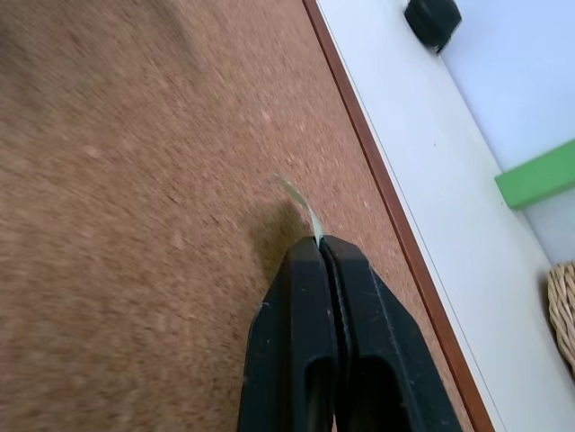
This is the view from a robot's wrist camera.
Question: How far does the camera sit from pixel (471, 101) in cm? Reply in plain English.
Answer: I'd say 52.3cm.

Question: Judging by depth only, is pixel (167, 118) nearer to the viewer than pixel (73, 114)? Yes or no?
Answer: no

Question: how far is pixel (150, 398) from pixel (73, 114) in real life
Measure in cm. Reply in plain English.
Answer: I'd say 8.1cm.

